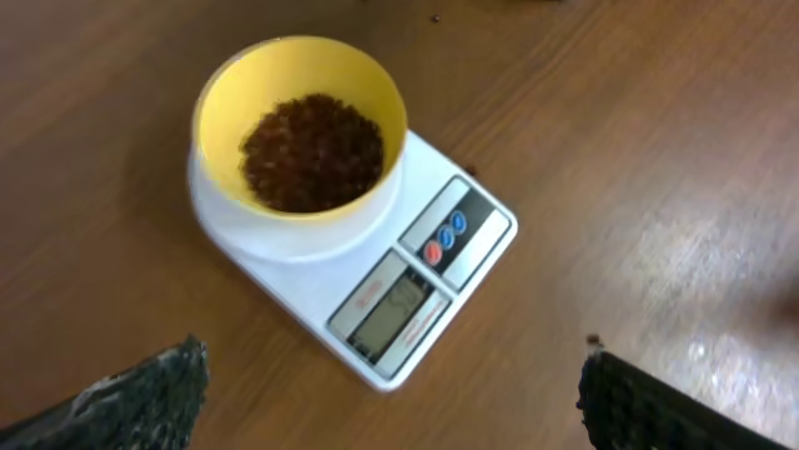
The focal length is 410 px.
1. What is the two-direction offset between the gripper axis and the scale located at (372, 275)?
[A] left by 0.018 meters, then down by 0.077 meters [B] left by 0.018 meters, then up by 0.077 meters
[A] left by 0.018 meters, then down by 0.077 meters
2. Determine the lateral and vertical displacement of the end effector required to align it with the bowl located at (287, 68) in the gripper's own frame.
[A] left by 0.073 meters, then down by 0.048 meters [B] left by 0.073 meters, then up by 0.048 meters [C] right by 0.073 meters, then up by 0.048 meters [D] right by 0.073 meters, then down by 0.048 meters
[B] left by 0.073 meters, then up by 0.048 meters
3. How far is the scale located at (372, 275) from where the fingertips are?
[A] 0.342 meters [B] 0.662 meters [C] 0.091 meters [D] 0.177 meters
[D] 0.177 meters
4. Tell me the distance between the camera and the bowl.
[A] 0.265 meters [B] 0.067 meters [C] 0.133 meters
[A] 0.265 meters
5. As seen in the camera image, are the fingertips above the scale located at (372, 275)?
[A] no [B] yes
[A] no
